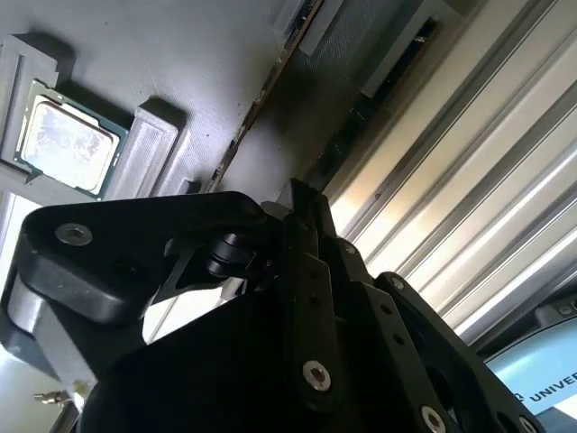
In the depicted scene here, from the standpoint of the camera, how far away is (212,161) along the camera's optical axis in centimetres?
15.6

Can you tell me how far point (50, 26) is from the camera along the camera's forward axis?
5.12 inches

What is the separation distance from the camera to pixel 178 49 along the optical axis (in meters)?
0.134

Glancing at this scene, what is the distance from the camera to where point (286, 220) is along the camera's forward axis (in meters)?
0.118

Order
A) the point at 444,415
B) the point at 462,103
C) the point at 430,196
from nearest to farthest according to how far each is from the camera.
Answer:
the point at 444,415
the point at 462,103
the point at 430,196

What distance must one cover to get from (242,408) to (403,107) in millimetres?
135

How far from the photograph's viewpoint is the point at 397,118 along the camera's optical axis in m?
0.155

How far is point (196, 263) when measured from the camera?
10.5 centimetres

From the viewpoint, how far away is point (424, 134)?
16.0 centimetres

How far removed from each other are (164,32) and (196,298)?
13.7 centimetres

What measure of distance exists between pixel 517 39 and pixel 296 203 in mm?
110

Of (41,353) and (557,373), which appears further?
(557,373)

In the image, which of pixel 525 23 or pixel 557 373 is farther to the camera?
pixel 557 373

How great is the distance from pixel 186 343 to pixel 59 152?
0.380 ft

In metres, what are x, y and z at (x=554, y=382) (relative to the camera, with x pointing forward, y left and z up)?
(0.195, -0.147, -0.092)

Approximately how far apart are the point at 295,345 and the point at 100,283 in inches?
1.53

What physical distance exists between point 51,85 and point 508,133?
19.1 cm

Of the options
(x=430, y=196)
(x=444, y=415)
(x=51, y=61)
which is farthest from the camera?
(x=430, y=196)

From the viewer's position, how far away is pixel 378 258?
7.62 inches

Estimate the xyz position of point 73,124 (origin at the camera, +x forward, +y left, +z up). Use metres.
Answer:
(0.137, 0.083, 0.035)

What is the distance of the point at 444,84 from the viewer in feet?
0.488

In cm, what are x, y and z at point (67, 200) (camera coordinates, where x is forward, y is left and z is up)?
(16.3, 10.2, 0.7)
